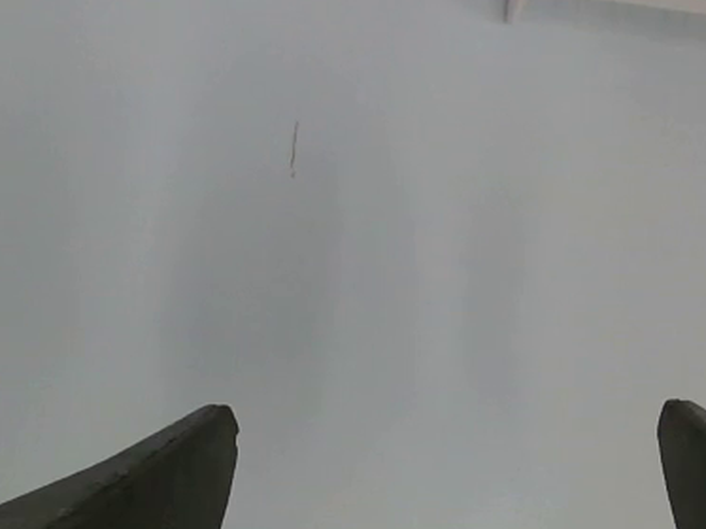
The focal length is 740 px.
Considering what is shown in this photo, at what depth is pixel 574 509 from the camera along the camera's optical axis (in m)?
0.32

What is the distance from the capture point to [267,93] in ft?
1.14

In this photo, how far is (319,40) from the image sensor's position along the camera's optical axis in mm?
349

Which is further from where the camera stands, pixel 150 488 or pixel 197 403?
pixel 197 403

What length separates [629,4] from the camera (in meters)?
0.35

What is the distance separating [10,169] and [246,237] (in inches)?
4.10

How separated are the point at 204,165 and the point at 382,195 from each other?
0.260 ft

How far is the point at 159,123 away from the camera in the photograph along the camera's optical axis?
0.35 meters

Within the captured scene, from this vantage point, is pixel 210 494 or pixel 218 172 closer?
pixel 210 494

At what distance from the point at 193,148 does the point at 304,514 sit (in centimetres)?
17.0

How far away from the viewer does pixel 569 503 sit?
322 millimetres

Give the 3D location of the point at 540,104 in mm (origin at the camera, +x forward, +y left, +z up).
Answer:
(343, -88, 74)

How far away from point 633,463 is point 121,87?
28.6cm

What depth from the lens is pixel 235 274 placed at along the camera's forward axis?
0.34 metres

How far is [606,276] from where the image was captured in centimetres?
33.3

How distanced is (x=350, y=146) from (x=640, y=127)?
5.40 inches

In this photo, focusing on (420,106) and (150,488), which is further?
(420,106)

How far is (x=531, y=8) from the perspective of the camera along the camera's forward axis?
0.35m

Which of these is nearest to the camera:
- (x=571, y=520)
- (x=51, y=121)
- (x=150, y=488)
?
(x=150, y=488)

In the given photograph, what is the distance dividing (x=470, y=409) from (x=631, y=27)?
0.643ft

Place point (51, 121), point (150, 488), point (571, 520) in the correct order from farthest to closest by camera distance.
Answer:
point (51, 121)
point (571, 520)
point (150, 488)

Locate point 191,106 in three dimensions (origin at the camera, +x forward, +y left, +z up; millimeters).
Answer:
(346, 70, 69)

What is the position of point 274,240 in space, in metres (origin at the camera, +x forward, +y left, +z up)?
(0.339, 0.034, 0.010)
